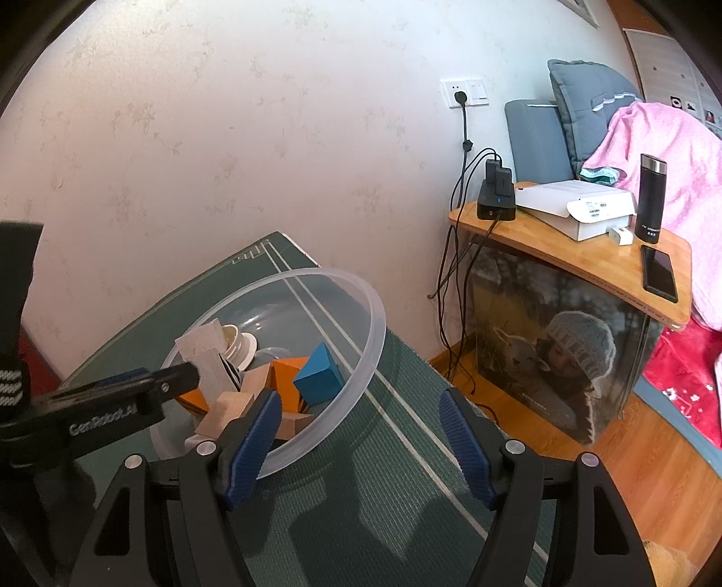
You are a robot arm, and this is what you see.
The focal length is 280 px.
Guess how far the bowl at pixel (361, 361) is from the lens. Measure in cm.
16.4 centimeters
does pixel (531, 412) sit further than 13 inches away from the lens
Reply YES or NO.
YES
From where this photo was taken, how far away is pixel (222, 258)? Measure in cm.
53.9 centimeters
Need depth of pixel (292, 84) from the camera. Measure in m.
0.417 meters
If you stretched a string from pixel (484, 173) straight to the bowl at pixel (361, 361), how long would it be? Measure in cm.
78.5 centimeters
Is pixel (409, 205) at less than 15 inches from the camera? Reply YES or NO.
NO
